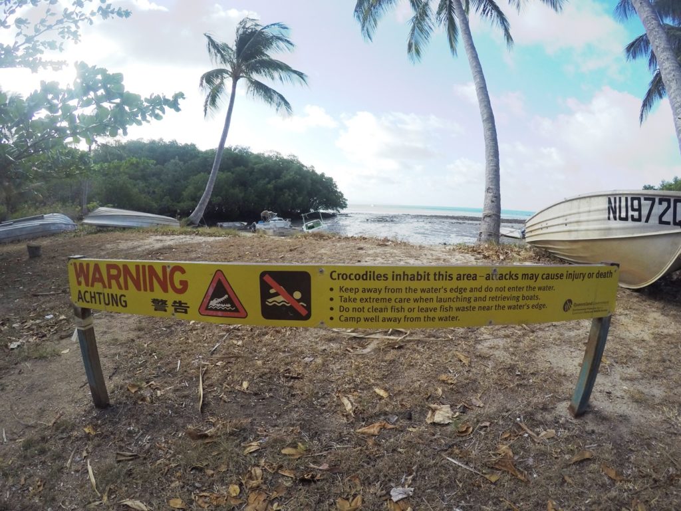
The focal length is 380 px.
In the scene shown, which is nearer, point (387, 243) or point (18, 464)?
point (18, 464)

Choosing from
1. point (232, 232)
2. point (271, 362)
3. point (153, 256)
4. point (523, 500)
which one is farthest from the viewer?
point (232, 232)

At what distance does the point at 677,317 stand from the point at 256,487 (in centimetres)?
486

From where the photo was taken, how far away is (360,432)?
227 centimetres

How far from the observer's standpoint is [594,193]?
17.5ft

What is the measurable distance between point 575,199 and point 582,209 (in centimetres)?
23

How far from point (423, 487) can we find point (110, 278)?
2.11 metres

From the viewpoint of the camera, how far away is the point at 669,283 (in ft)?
16.9

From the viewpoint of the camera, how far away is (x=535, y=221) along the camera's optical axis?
7137 mm

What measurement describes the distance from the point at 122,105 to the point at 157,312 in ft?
8.24

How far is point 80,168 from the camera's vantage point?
6980mm

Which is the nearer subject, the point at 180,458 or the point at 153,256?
the point at 180,458

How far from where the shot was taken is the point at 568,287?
2.15m

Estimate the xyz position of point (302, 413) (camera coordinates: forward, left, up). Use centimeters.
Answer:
(246, 25, -103)

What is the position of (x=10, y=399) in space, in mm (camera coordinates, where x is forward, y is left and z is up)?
(2729, 2396, -1047)

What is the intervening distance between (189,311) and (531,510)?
2.01m

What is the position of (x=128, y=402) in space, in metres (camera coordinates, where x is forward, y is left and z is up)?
(2.59, 1.47, -1.01)

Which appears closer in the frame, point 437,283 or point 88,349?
point 437,283

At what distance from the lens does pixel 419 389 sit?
2.71 meters

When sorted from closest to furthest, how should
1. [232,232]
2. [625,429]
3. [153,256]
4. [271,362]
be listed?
[625,429]
[271,362]
[153,256]
[232,232]

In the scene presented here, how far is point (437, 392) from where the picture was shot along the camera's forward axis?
2676 millimetres

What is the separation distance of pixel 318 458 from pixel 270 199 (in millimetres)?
41013

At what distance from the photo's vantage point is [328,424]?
2348 mm
